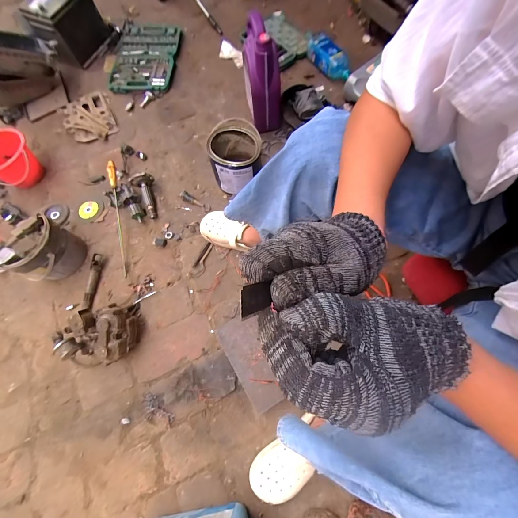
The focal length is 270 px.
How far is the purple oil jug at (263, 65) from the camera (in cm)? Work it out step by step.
Edge pixels: (255, 11), (267, 132)
Real span ≈ 38.4 cm
Span in the image = √((267 − 255)² + (132 − 11)²) = 122 px
Distance from the camera = focal length × real span / span in the image = 270 × 38.4 / 122 = 85.0 cm
